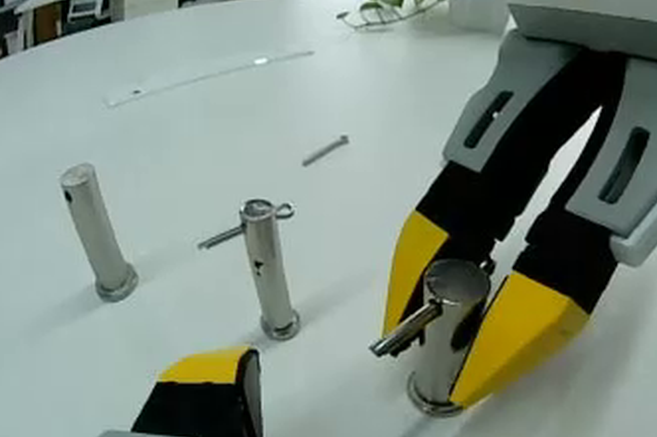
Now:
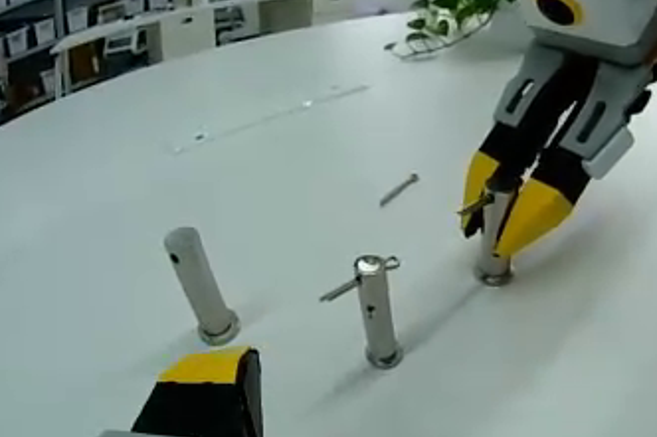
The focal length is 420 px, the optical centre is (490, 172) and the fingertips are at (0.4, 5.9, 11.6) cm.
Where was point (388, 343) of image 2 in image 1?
[284, 310]
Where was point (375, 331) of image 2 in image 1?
[268, 294]
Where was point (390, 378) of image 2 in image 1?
[287, 351]
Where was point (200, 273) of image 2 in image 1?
[96, 219]
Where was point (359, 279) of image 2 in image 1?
[244, 226]
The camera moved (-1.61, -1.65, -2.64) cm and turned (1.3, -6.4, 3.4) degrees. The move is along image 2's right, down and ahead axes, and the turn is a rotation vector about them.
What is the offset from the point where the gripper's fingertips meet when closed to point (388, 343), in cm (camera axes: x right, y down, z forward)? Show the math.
Match in image 1: (284, 310)
Lens distortion: too large to triangulate
Depth ~ 18.3 cm
Right of the camera ~ -4.8 cm
Down from the camera ~ 8.1 cm
Offset = (right, down, depth) - fingertips = (-4.8, 8.1, 18.3) - (0.4, 5.9, 11.6) = (-5.2, 2.2, 6.7) cm
If I closed now, would that point be between the fingertips? no
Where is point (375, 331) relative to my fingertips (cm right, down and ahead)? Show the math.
Match in image 1: (268, 294)
Lens distortion: too large to triangulate
Depth ~ 17.6 cm
Right of the camera ~ -5.3 cm
Down from the camera ~ 7.2 cm
Offset = (right, down, depth) - fingertips = (-5.3, 7.2, 17.6) - (0.4, 5.9, 11.6) = (-5.7, 1.3, 6.0) cm
If I closed now, would that point be between the fingertips? no
